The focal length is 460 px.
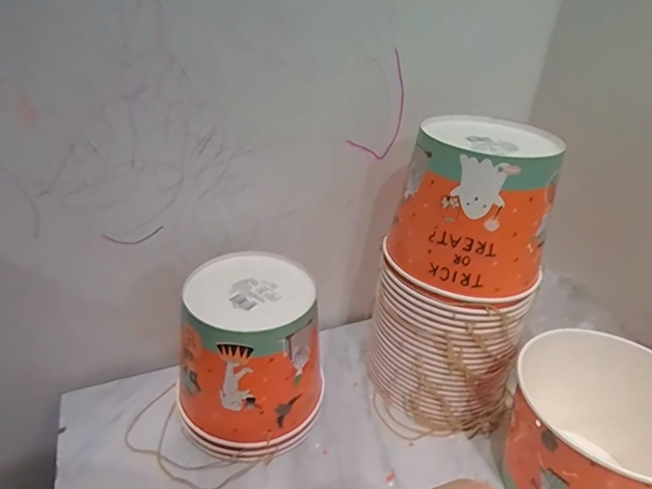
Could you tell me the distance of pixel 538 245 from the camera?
42.6 centimetres

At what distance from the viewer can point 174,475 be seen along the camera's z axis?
0.46 meters

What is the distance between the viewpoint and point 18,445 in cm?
54.7

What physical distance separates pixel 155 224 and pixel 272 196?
13.0 centimetres

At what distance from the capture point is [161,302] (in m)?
0.54

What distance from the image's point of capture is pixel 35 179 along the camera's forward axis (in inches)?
17.22

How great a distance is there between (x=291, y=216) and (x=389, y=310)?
161 millimetres

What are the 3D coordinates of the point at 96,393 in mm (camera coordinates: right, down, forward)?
(-267, 173, 539)

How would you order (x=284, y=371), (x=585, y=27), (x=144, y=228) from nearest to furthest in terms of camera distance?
(x=284, y=371) → (x=144, y=228) → (x=585, y=27)

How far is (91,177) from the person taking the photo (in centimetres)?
44.7

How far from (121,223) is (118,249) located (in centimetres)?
3.1

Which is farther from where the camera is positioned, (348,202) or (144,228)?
(348,202)

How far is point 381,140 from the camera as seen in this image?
0.54 m

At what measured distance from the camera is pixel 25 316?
1.593 ft

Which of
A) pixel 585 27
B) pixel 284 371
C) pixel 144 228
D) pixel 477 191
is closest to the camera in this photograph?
pixel 477 191

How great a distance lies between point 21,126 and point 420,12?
0.41m

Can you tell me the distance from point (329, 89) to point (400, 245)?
177 mm

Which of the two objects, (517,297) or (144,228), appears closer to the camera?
(517,297)

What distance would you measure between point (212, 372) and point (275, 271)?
119 mm

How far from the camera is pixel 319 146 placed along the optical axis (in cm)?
51.7

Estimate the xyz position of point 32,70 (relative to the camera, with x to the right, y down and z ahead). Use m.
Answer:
(-0.229, -0.136, 0.362)

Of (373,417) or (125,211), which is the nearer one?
(125,211)

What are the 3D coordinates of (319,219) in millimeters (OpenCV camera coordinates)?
(-7, -30, 565)
